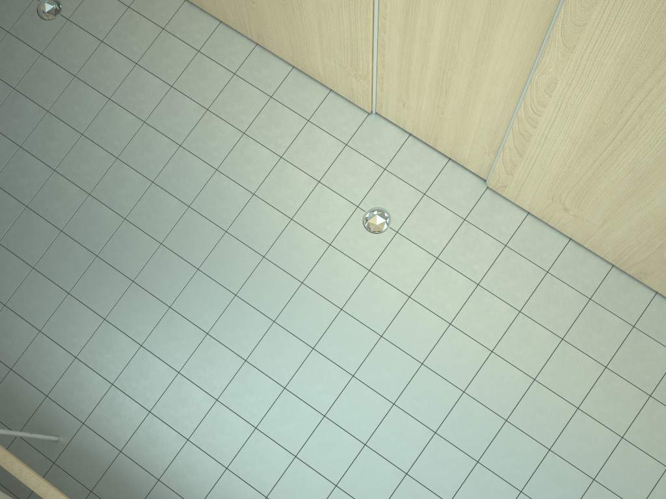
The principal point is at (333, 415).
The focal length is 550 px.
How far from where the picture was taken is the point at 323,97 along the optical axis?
12.6ft

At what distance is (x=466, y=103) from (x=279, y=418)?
2.17 metres

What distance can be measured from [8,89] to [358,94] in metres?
2.54

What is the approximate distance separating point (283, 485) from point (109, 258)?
1971 mm

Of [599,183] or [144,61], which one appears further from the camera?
[144,61]

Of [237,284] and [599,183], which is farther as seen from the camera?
[237,284]

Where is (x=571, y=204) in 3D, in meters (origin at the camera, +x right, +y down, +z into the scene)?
(1.43, -1.27, 3.32)

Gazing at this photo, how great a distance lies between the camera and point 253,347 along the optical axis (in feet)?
12.1

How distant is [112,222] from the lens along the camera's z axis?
383 centimetres

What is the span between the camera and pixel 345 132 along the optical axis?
12.5 ft

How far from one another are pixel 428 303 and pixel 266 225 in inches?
48.1

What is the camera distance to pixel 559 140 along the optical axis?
9.63 feet

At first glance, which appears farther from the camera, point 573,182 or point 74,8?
point 74,8

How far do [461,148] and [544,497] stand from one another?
229 cm

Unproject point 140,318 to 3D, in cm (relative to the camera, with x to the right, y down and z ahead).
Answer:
(-131, -65, 375)

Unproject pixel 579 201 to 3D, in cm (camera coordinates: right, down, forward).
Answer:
(145, -126, 325)

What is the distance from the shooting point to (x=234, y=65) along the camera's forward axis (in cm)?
391

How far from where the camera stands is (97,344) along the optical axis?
3744mm

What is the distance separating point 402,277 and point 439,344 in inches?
20.4

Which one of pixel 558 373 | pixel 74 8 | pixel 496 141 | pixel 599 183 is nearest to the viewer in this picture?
pixel 599 183

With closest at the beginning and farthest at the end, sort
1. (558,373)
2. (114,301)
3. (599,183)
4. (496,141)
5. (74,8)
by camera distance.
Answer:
(599,183), (496,141), (558,373), (114,301), (74,8)

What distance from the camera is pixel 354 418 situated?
3.59 meters

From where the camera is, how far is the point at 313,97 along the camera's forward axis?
12.6 feet
